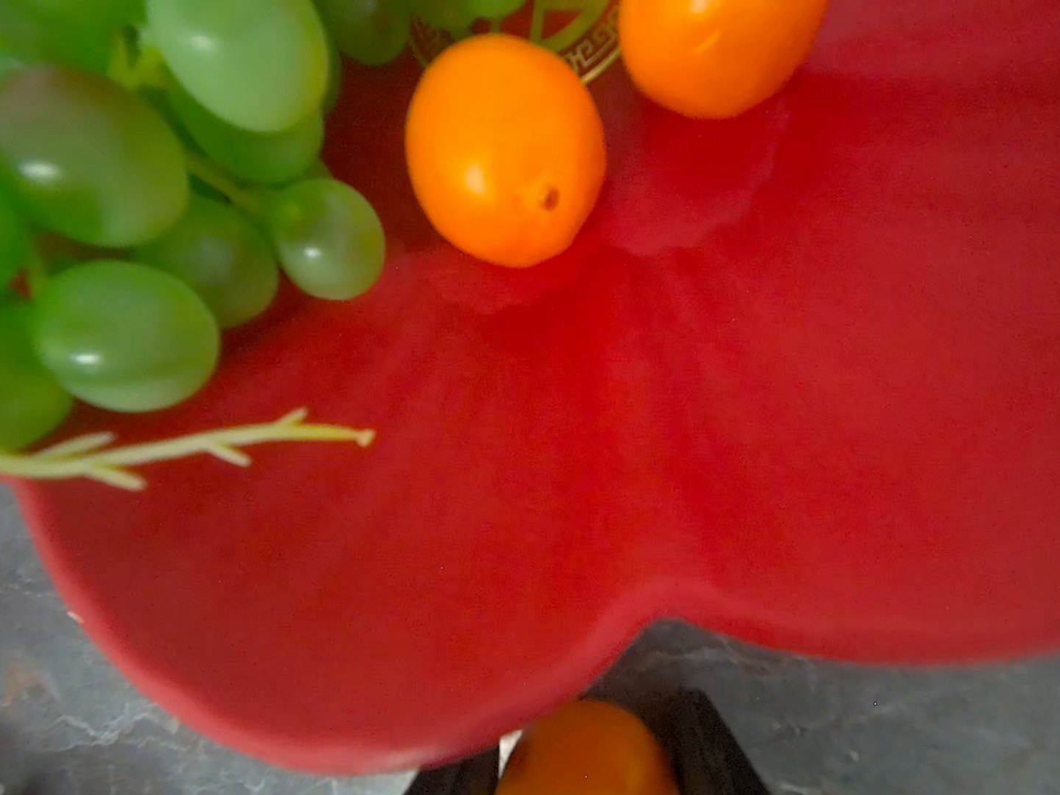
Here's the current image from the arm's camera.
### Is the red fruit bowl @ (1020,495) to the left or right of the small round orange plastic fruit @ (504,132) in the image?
right

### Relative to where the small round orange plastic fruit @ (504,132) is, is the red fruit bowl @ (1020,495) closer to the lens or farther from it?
closer

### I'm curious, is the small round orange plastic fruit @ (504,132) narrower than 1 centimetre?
nope

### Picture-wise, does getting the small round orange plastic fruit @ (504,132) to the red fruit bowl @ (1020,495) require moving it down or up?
down

